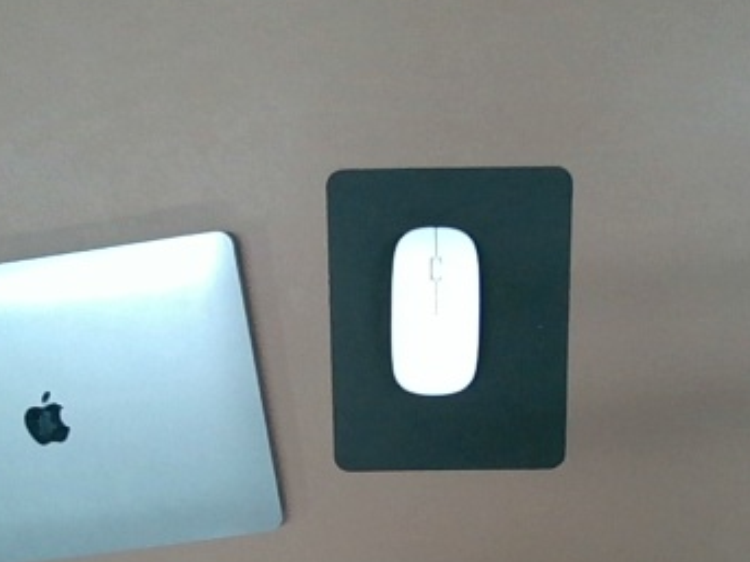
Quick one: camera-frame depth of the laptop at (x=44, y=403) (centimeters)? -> About 58.8 cm
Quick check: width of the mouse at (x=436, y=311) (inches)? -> About 2.4 in
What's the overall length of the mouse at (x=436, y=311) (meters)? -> About 0.111 m
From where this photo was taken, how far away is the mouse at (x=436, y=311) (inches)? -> About 22.3 in
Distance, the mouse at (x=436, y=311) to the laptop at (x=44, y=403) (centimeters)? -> About 27.9 cm
